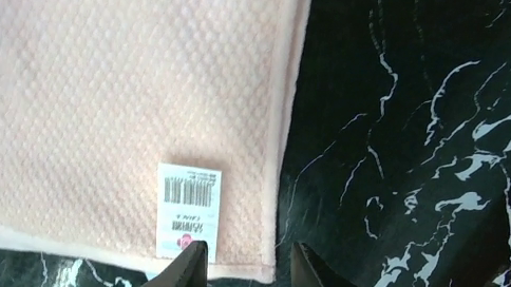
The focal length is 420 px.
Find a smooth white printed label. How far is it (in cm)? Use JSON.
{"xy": [188, 211], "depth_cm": 20.4}
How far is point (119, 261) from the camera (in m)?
0.222
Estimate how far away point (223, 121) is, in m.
0.188
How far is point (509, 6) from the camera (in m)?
0.165
